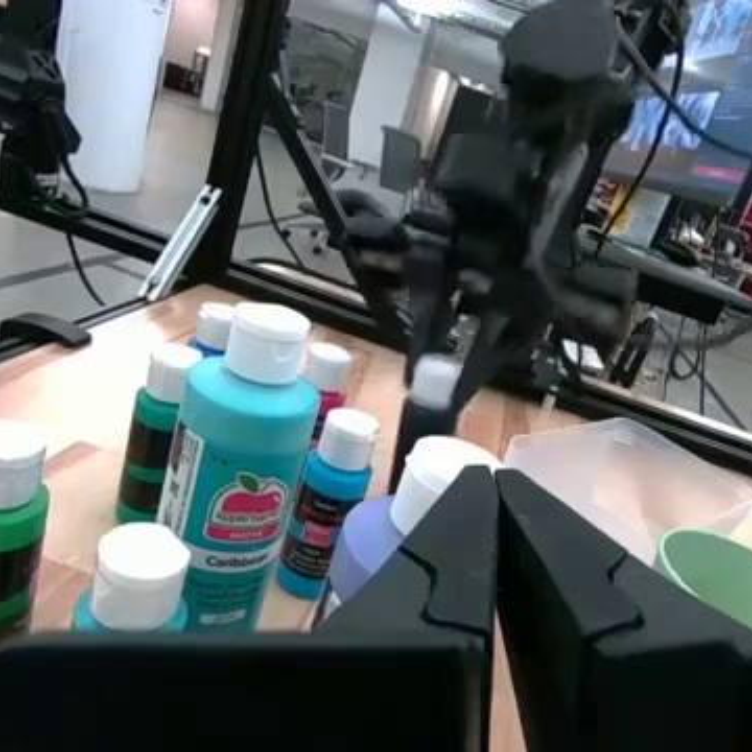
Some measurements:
(1) If you counted objects on each side of the photo's vertical midline, which side's count, right or left, would leave out the white cap at pixel [1, 445]? Answer in JSON.
Solution: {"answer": "right"}
(2) Suppose a hand passes sideways just in front of the lens, blocking the white cap at pixel [1, 445] later than the taller teal paint bottle at pixel [251, 406]. From which side, right or left, did it enter? Answer in JSON.
Solution: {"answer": "right"}
(3) In which direction, right or left, would the taller teal paint bottle at pixel [251, 406] travel across the frame if it were brought toward the middle? Answer in JSON.
Solution: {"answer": "right"}
